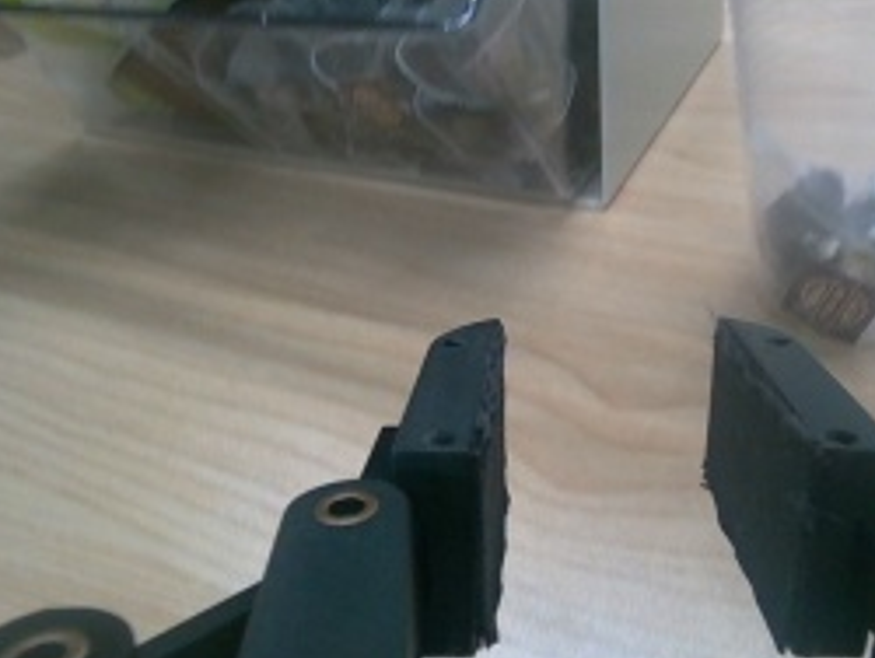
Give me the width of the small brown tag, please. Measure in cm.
2.0 centimeters
